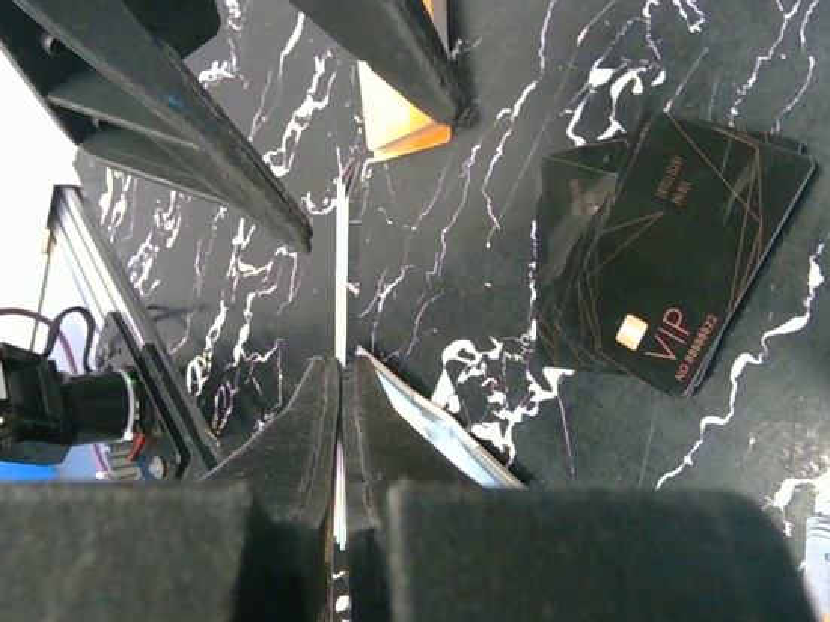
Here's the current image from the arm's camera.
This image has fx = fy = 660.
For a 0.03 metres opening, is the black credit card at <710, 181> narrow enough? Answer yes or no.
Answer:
No.
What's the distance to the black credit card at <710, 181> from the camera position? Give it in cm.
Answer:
21.5
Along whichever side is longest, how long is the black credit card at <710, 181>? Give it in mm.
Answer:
89
